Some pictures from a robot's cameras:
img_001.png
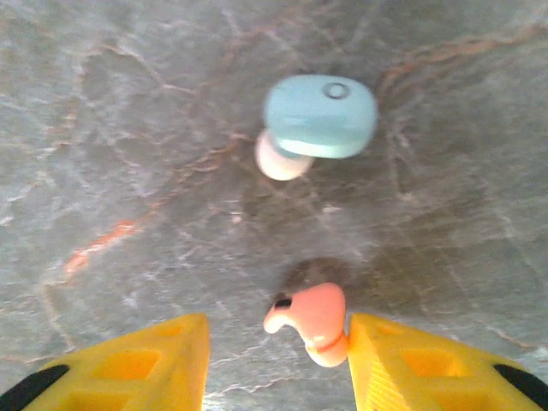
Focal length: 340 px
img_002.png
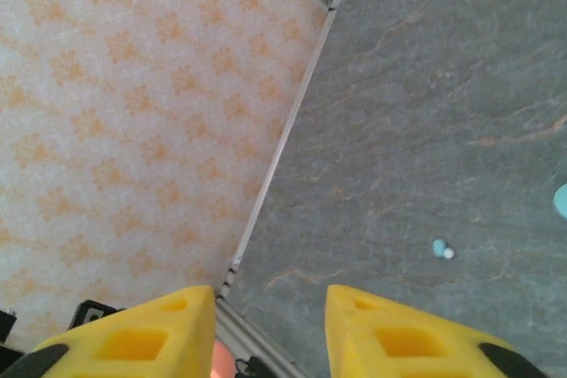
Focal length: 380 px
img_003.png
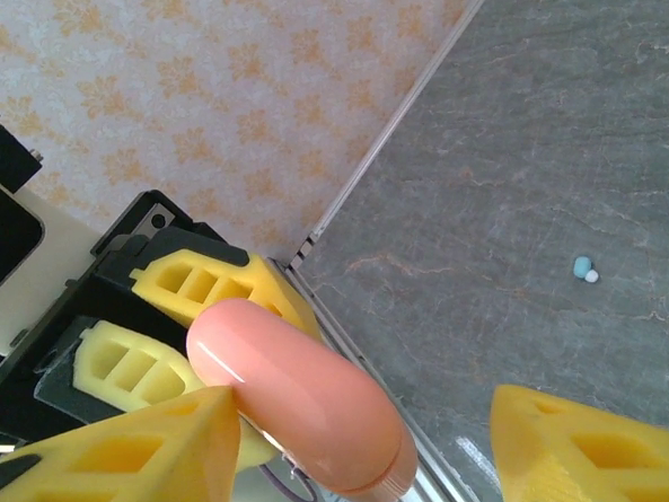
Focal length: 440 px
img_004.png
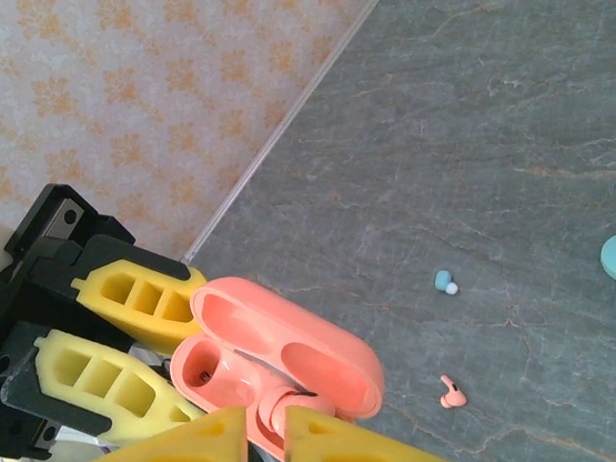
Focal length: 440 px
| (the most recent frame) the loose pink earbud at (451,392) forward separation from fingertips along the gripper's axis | 240 millimeters |
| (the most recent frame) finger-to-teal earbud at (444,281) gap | 397 millimeters |
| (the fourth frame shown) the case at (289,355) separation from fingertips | 30 millimeters |
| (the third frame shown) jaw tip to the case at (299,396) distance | 15 millimeters |
